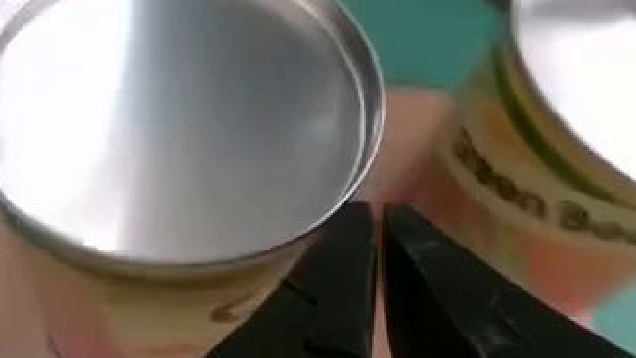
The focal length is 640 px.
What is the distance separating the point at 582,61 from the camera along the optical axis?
0.12m

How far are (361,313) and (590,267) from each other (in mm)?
82

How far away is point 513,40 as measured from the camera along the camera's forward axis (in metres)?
0.12

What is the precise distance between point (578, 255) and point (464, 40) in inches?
8.36

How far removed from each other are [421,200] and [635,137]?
0.06 meters

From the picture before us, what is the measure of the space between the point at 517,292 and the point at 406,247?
0.02 metres

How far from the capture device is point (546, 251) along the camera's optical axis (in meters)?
0.13

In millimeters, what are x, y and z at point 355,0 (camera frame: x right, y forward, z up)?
(19, 320, 91)

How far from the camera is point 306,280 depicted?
78 millimetres

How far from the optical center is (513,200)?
0.428ft

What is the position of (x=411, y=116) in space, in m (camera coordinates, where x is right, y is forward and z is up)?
(0.035, 0.234, 0.023)

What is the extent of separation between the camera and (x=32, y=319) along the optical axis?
17.4 centimetres

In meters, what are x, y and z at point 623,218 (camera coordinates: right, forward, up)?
(0.057, 0.119, -0.007)

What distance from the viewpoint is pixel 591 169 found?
0.11 meters

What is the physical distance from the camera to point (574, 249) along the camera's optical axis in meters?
0.13

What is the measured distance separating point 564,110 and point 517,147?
0.01 metres

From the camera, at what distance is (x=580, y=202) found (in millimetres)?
120
